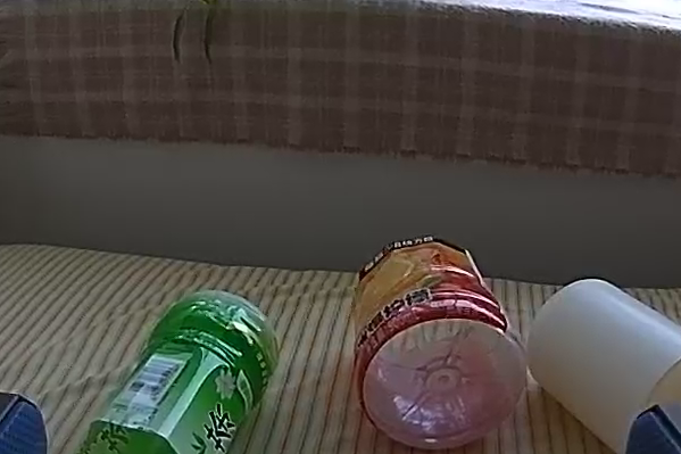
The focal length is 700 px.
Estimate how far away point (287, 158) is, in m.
0.602
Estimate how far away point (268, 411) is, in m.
0.368
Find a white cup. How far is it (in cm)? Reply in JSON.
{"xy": [608, 356], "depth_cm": 32.2}
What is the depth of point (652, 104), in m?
0.561
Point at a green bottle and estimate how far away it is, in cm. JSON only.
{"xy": [154, 453], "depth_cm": 26.4}
